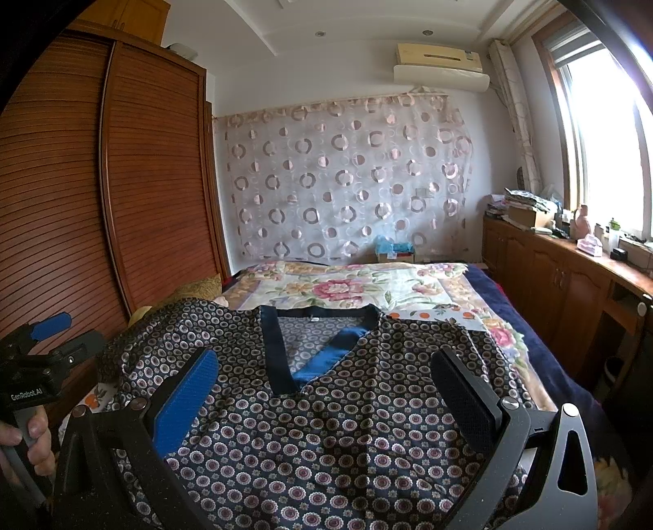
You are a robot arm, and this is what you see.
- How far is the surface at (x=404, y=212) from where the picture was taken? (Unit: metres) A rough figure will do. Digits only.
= 2.0
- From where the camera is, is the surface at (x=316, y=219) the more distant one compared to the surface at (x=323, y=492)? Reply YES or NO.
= YES
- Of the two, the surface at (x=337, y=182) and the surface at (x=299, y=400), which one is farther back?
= surface at (x=337, y=182)
